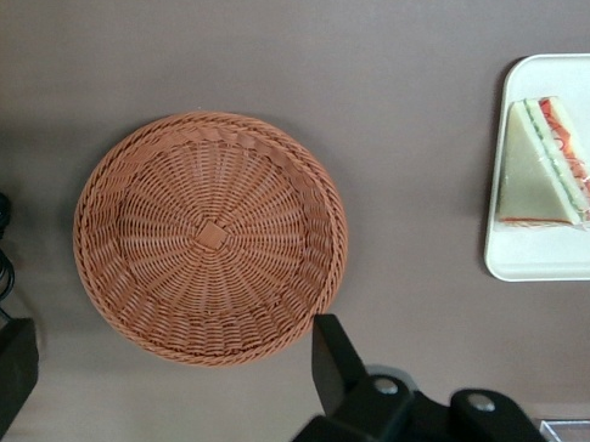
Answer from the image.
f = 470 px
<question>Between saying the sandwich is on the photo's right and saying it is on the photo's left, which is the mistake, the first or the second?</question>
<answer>the second</answer>
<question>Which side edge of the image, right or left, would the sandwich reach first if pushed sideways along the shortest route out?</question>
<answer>right</answer>
